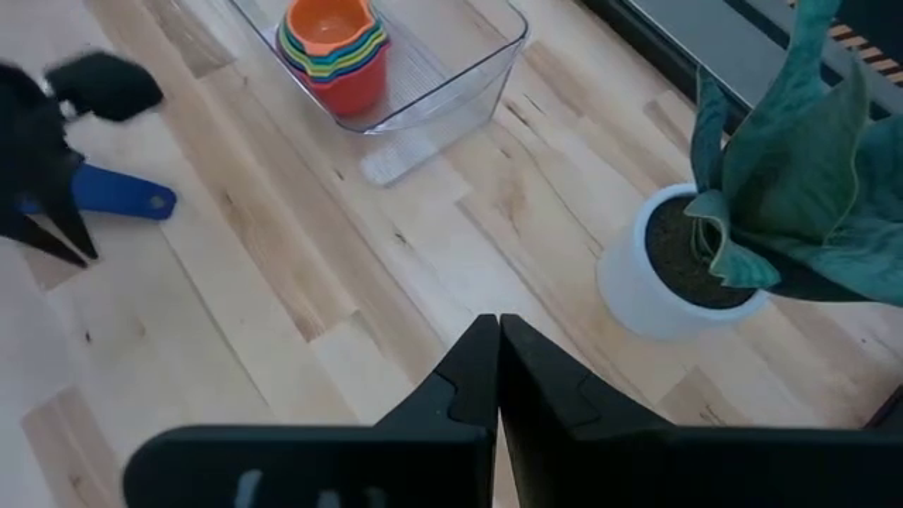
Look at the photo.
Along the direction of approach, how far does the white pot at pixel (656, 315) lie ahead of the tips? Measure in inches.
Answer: Approximately 7.0 in
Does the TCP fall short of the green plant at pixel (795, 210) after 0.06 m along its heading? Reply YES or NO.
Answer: YES
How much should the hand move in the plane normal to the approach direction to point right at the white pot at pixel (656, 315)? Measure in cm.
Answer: Right by 12.3 cm, down by 8.9 cm
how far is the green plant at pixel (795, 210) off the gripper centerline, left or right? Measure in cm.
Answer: Right by 14.1 cm
